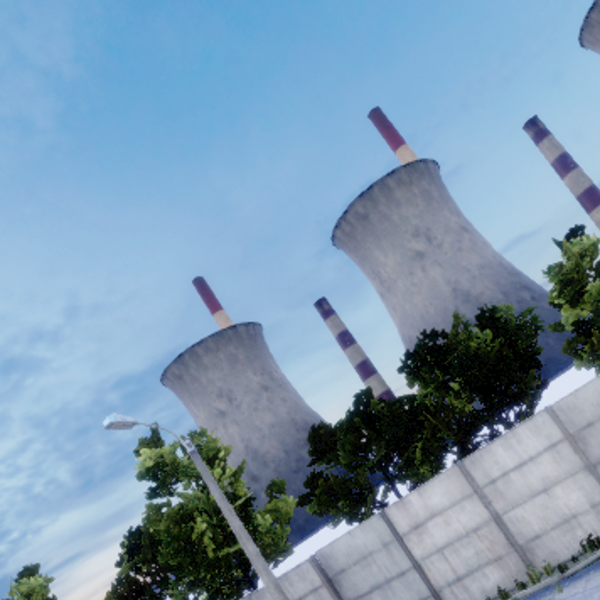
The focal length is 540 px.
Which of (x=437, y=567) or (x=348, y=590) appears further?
(x=348, y=590)

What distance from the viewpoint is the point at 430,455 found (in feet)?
61.3

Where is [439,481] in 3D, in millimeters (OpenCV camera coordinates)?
(4070, 5309, 14660)

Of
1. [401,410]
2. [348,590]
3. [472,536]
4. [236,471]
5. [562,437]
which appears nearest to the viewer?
[562,437]

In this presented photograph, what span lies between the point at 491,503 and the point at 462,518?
964mm

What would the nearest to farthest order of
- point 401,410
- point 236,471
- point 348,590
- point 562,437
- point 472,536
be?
point 562,437
point 472,536
point 348,590
point 401,410
point 236,471

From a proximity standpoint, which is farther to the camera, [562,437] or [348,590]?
[348,590]

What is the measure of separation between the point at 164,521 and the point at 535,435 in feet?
49.0

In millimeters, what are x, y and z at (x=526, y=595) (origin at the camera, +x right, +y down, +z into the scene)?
(5935, 7763, 12595)

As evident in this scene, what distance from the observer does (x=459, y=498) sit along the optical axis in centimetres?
1436

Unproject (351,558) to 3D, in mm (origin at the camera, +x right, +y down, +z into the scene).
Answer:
(1654, 8138, 15834)

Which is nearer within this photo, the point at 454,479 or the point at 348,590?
the point at 454,479

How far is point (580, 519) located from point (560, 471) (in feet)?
4.50

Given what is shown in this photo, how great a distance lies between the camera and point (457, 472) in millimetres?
14417

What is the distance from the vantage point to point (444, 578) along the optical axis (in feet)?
47.3

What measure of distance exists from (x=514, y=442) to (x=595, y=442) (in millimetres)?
2040

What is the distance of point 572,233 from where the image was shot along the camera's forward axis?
18.2 meters

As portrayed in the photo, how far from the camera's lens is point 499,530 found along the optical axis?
1377 cm

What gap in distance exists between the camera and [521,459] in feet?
44.7

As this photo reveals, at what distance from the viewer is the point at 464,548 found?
1421cm

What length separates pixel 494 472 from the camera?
13.9 metres

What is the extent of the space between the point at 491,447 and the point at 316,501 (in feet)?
22.6

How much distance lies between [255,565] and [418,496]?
5.47m
